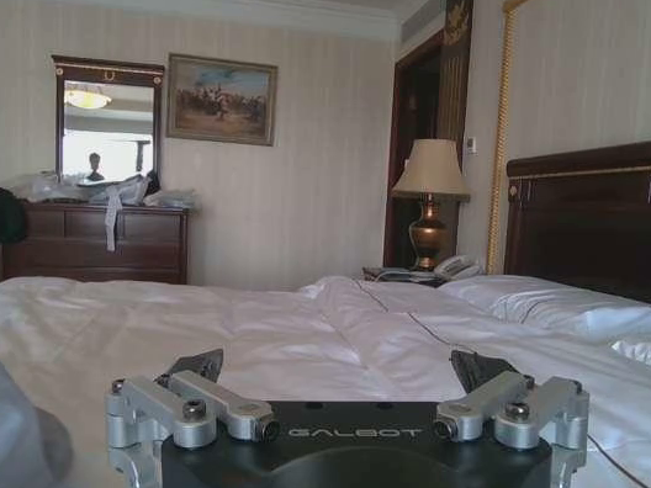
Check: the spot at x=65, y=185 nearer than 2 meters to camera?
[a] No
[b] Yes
a
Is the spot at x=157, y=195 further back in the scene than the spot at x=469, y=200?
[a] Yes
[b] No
a
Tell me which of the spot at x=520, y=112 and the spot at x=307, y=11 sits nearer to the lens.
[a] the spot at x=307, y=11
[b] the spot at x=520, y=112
b
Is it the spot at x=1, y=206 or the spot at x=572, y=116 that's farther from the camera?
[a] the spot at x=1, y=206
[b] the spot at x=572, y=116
a
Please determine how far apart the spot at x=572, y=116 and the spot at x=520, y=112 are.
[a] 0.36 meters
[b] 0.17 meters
a
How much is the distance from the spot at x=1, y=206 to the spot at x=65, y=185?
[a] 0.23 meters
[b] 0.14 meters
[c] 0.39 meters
c
